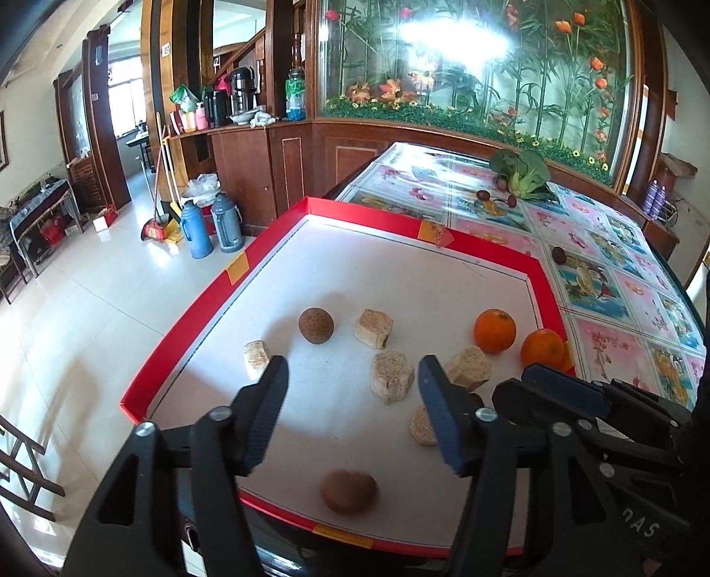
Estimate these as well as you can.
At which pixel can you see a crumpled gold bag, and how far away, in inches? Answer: crumpled gold bag not found
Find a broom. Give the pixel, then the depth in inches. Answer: (157, 220), 67.6 in
